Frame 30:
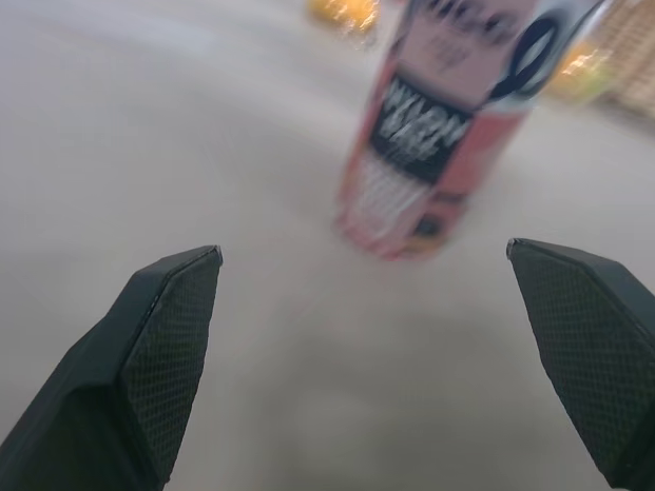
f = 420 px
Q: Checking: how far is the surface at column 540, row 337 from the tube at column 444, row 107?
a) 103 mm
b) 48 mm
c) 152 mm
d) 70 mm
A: a)
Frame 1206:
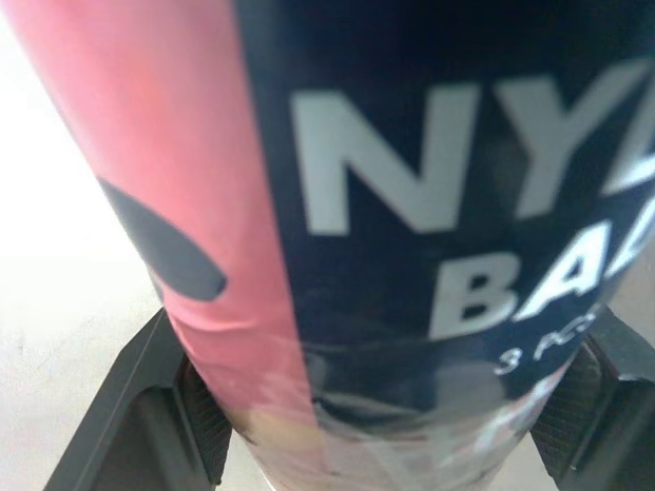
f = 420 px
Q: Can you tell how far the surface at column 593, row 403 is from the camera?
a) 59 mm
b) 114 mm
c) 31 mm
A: a)
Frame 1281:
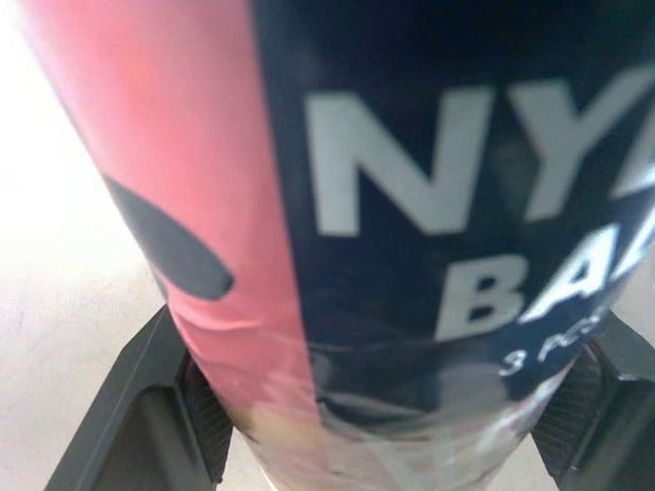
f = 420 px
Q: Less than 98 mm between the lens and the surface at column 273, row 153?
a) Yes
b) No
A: a)
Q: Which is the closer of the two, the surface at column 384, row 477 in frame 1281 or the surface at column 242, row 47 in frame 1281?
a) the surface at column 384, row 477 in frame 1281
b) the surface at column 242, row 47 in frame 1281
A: b)
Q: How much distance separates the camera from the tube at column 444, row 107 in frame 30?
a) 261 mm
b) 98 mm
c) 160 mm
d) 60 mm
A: c)
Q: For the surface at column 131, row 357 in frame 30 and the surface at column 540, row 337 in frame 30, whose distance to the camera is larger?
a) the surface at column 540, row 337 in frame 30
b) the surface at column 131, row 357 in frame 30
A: a)
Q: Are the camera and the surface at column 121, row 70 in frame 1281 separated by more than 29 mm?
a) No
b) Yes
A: b)
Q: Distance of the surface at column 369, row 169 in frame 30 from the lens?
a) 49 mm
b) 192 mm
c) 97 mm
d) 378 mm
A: b)
